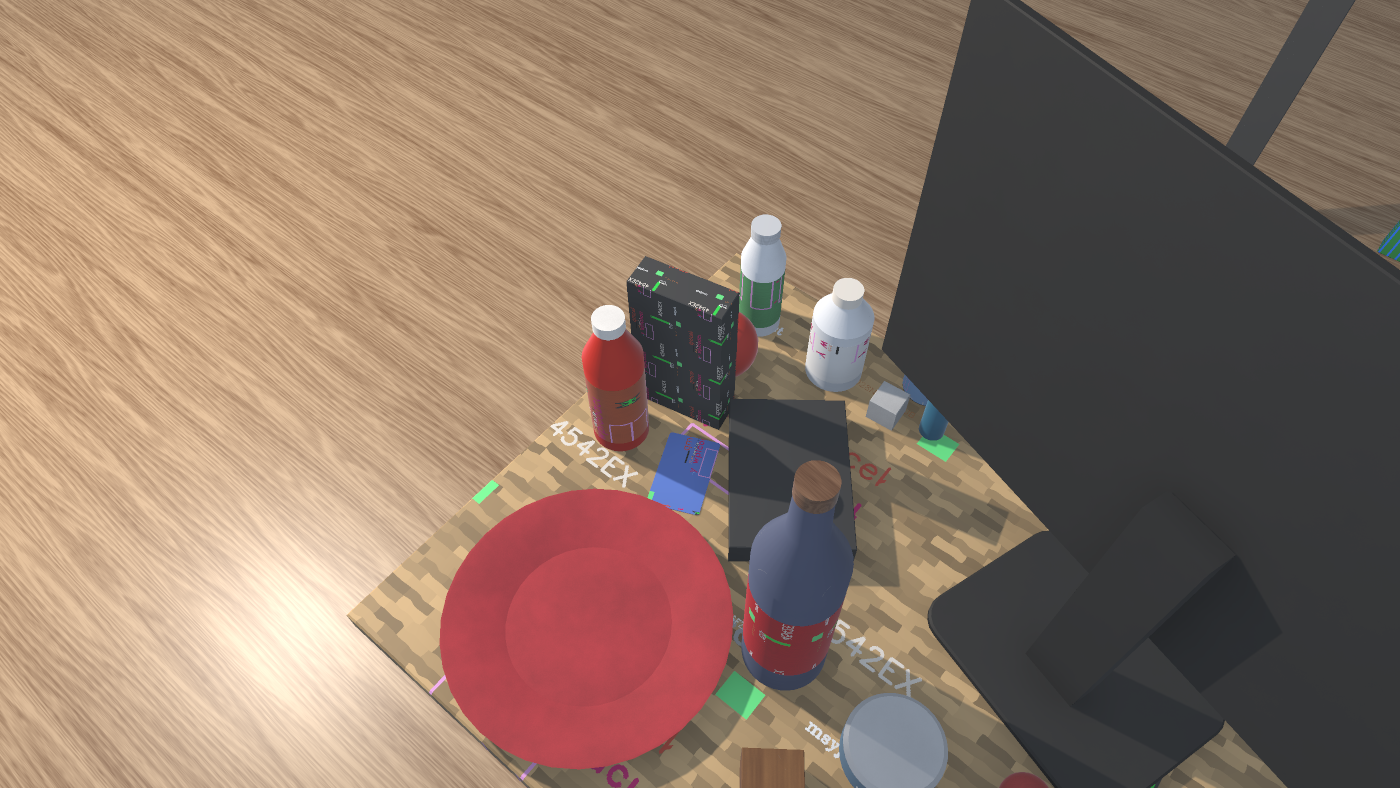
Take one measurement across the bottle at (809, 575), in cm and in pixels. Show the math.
Actual size ≈ 7.1 cm
Edge pixels: (749, 569), (849, 580)
Apparent size = sqrt((849 - 749)^2 + (580 - 569)^2) = 101 px
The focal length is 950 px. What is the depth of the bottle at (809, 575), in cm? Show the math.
Depth = focal length * actual size / apparent size = 950 * 7.1 / 101 = 66.8 cm
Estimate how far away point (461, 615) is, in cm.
85.3
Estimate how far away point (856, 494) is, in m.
0.941
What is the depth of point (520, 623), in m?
0.860
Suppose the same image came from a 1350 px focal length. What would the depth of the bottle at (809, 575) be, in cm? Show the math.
Depth = focal length * actual size / apparent size = 1350 * 7.1 / 101 = 94.9 cm
